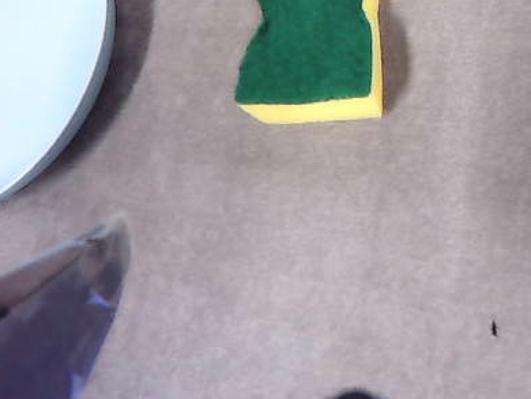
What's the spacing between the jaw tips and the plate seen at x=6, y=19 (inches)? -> 13.3 in away.
